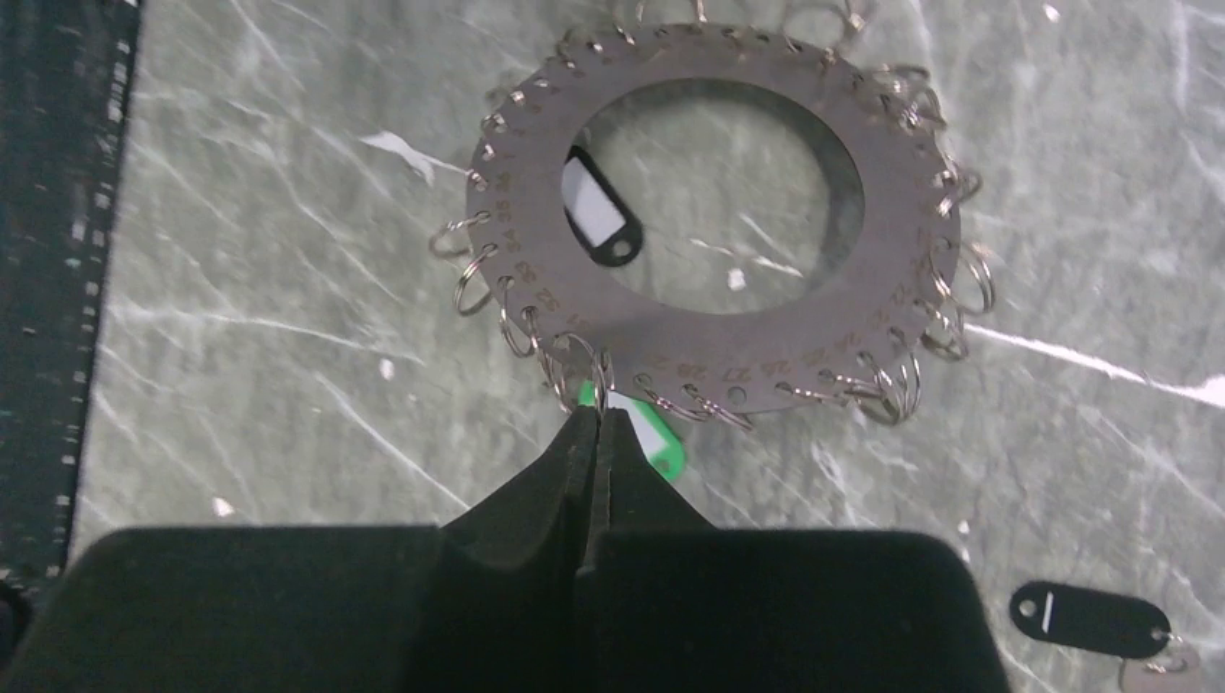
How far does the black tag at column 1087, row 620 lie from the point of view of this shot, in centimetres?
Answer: The black tag at column 1087, row 620 sits about 22.0 cm away.
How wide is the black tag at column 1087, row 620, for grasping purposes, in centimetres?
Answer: Maybe 2.1 cm.
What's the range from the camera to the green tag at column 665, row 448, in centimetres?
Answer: Estimated at 23.6 cm.
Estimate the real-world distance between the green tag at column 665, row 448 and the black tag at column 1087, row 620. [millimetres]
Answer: Best guess: 161 mm.
